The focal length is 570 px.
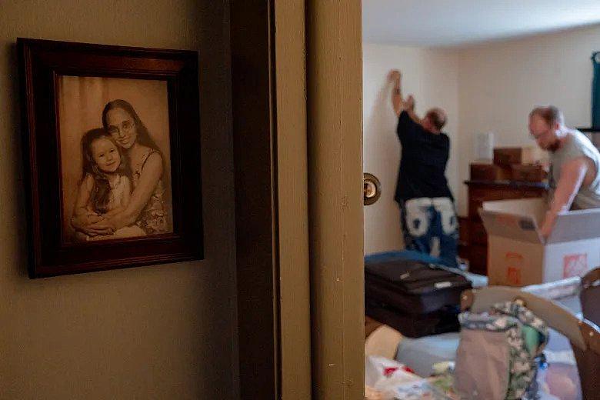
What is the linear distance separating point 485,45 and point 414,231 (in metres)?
2.10

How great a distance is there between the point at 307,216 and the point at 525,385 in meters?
1.42

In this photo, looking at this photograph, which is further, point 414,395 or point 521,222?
point 521,222

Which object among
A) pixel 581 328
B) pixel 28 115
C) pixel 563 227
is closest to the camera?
pixel 28 115

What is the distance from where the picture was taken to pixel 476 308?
2066 millimetres

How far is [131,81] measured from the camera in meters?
0.70

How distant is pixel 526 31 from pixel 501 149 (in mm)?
1072

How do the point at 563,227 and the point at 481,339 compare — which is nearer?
the point at 481,339

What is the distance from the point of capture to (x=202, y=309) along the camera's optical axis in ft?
2.47

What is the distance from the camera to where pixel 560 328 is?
1784mm

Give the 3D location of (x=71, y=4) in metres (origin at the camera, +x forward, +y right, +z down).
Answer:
(0.66, -0.26, -0.23)

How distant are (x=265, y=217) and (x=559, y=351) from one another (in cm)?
200

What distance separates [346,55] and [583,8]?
13.8 ft

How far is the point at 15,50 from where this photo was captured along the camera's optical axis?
0.65m

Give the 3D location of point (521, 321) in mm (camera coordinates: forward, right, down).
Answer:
(1812, 699, 383)

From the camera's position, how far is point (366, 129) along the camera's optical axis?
222 inches

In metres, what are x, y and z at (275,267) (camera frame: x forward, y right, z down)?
(0.64, -0.03, 0.07)

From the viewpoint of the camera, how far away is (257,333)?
0.69 m

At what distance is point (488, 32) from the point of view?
519 centimetres

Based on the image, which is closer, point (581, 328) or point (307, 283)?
point (307, 283)

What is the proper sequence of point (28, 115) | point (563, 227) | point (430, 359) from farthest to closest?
point (563, 227), point (430, 359), point (28, 115)

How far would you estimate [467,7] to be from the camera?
409 cm

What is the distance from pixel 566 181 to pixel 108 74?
2.91 m
